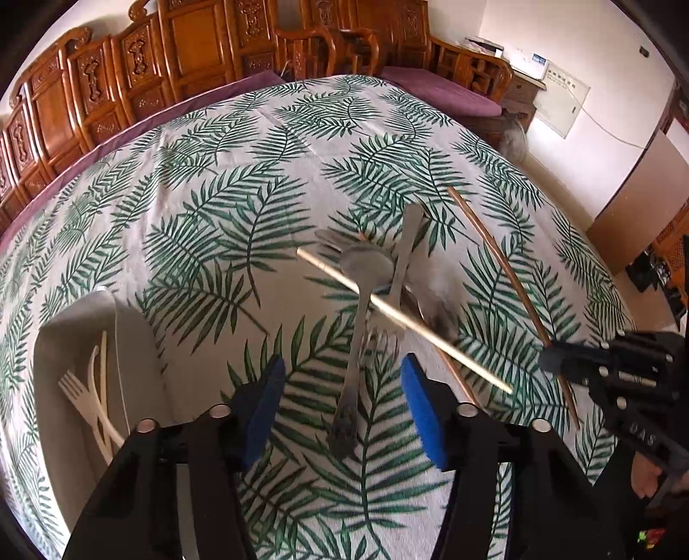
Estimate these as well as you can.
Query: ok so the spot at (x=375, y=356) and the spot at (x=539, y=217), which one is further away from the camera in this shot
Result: spot at (x=539, y=217)
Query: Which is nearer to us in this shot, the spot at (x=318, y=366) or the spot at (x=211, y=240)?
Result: spot at (x=318, y=366)
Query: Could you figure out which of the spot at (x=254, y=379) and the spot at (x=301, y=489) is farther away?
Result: spot at (x=254, y=379)
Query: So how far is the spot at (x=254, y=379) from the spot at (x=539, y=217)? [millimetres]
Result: 369
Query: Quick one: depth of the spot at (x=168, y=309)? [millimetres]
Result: 183
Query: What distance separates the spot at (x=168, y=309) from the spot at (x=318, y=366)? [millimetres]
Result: 132
